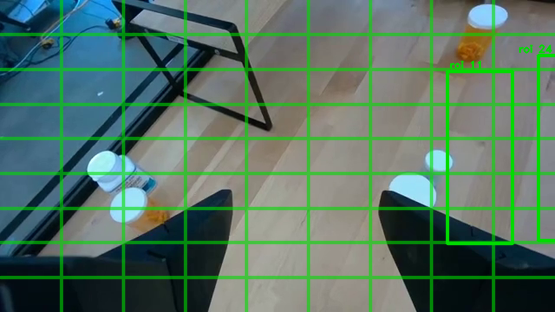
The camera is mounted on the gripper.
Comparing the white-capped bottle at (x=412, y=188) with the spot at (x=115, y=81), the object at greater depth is the spot at (x=115, y=81).
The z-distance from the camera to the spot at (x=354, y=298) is 0.3 m.
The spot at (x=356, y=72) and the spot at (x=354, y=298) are 0.3 m apart.
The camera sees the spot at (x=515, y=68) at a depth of 0.4 m.
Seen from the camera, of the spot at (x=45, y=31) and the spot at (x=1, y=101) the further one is the spot at (x=45, y=31).
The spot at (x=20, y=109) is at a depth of 2.0 m.
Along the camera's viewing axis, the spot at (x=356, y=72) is 0.5 m out.
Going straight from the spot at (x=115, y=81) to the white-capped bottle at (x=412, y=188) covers 2.2 m.
